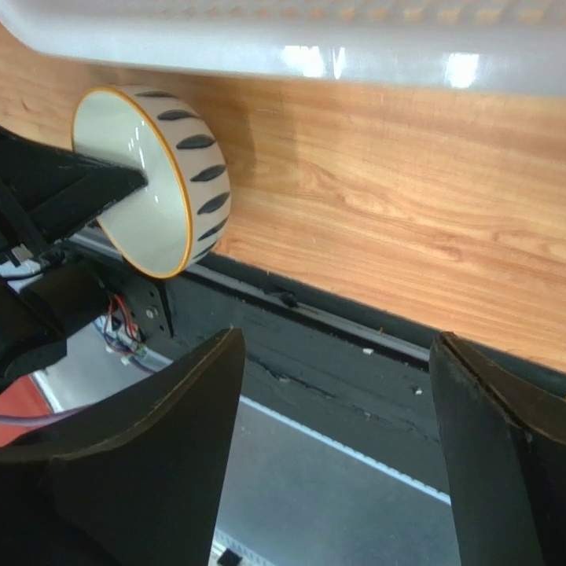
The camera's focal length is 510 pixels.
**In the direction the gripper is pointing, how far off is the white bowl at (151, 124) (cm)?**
14.6 cm

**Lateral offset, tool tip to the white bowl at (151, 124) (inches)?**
3.7 in left

